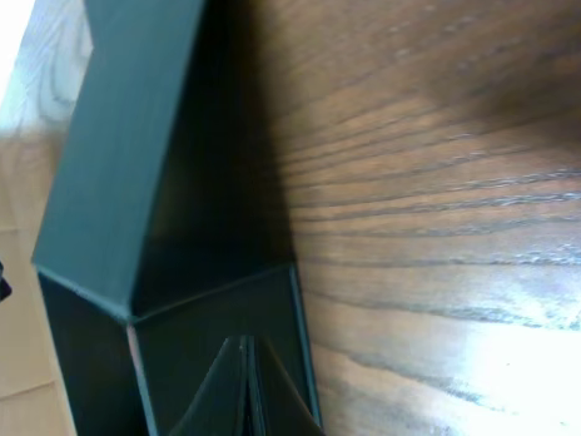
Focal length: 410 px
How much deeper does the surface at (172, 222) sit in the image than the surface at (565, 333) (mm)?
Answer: Around 33 millimetres, I think.
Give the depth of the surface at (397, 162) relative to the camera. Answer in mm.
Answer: About 142 millimetres.
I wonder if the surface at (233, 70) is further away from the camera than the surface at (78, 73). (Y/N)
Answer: N
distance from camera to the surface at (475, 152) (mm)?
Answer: It's 123 millimetres away.
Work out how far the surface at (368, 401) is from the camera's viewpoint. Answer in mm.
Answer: Approximately 175 millimetres.
